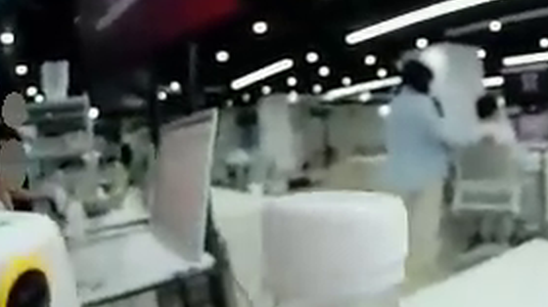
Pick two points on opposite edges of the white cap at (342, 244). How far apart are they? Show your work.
True size ≈ 2.9 cm
Opposite edges: (263, 248), (408, 241)
Size in pixels = sqrt((408 - 263)^2 + (248 - 241)^2) = 145 px
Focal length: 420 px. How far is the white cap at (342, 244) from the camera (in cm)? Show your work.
Distance from the camera = focal length * true size / size in pixels = 420 * 2.9 / 145 = 8.4 cm
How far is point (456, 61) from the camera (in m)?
5.213
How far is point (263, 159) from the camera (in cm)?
518.0
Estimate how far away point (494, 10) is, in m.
4.733
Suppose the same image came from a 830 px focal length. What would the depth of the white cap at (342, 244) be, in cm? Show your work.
Distance from the camera = focal length * true size / size in pixels = 830 * 2.9 / 145 = 16.6 cm
